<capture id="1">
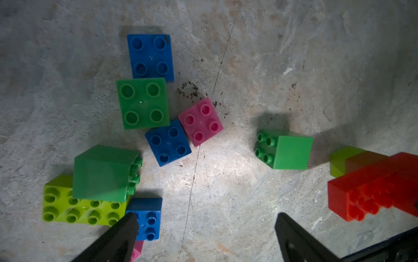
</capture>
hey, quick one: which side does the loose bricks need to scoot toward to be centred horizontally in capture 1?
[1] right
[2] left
[1] right
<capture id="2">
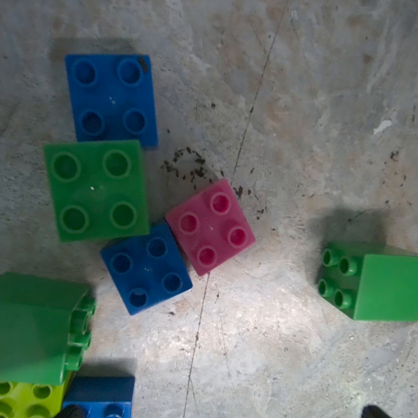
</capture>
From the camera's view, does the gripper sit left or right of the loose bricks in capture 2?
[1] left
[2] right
[2] right
